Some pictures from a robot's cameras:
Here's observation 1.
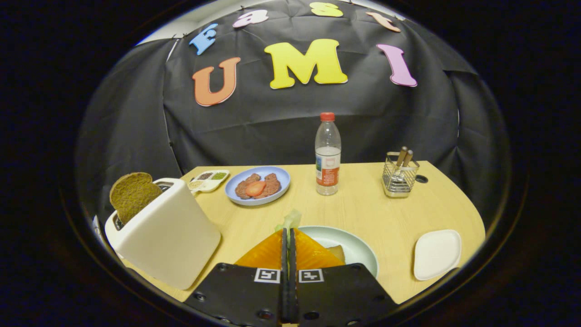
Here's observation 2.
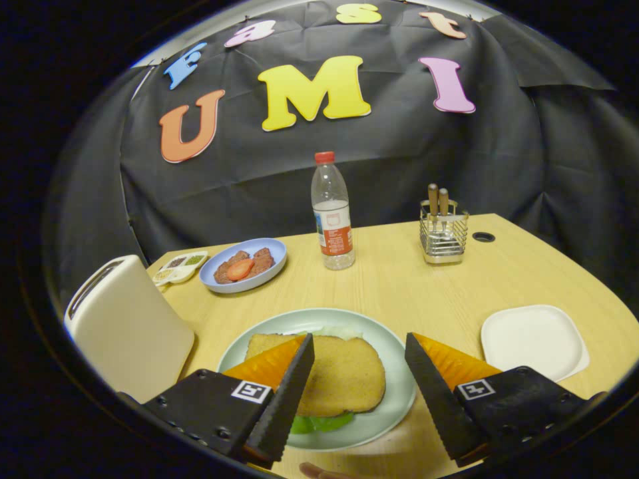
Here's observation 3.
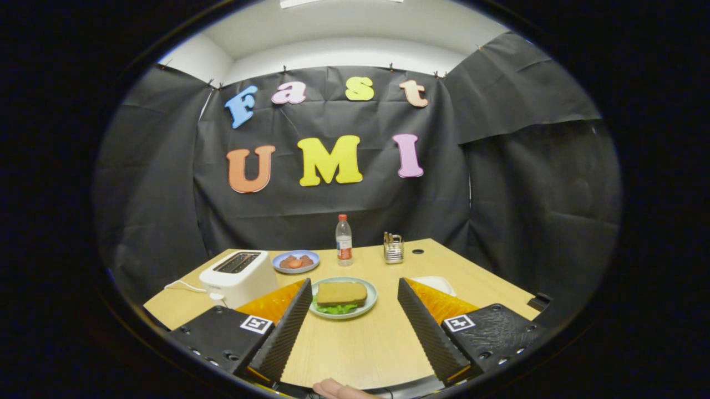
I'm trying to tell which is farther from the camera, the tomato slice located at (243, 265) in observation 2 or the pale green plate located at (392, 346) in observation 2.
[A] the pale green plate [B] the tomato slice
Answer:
B
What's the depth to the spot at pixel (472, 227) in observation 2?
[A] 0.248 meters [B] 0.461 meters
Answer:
B
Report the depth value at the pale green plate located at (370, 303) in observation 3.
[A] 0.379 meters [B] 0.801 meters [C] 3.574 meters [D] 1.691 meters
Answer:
A
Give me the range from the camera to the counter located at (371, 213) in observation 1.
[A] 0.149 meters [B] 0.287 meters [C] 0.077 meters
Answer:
B
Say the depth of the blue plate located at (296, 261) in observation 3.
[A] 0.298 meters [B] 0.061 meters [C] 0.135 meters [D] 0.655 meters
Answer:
D
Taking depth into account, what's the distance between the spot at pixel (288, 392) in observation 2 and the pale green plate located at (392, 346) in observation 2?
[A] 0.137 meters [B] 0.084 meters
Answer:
A
